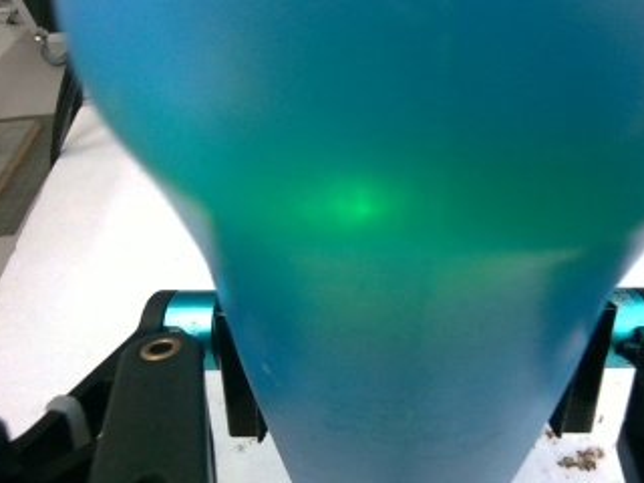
The z-distance from the camera to pixel (27, 419) is 0.18 m.
The z-distance from the camera to pixel (7, 63) is 1.92 m.
The z-distance from the camera to pixel (29, 103) is 1.68 m.
The z-distance from the camera to pixel (57, 89) is 1.73 m.
The z-distance from the camera to pixel (101, 250) is 0.24 m.
The z-distance from the camera to pixel (1, 67) is 1.91 m.
The z-distance from the camera to pixel (133, 254) is 0.23 m.
The estimated distance from pixel (27, 419) to pixel (101, 250) is 0.09 m.
